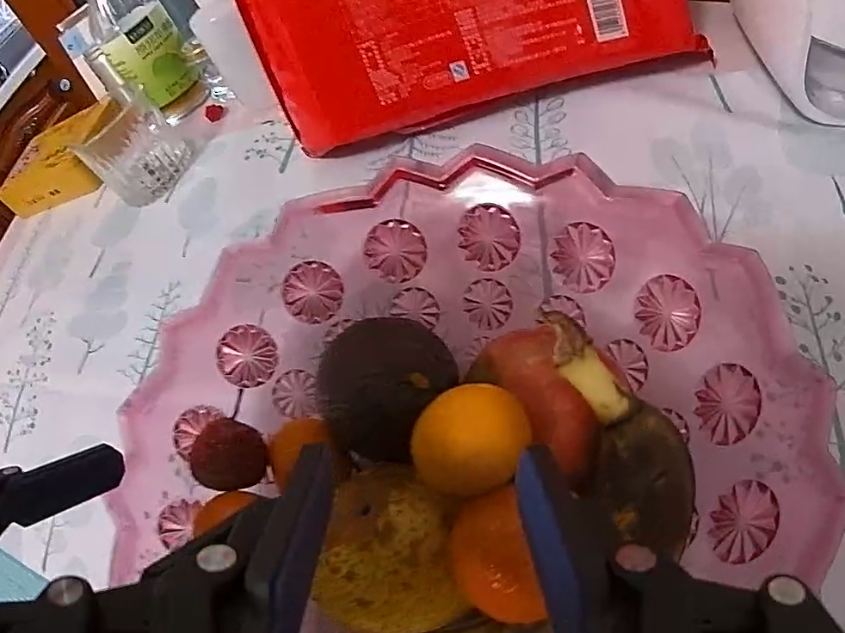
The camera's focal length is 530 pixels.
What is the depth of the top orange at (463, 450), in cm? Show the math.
Actual size ~ 3.5 cm
Edge pixels: (442, 493), (496, 386)
Size in the image = sqrt((496 - 442)**2 + (493 - 386)**2) = 120 px
Distance = focal length * actual size / size in the image = 530 * 3.5 / 120 = 15.5 cm
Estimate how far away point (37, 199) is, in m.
0.473
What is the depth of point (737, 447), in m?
0.156
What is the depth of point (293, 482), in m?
0.103
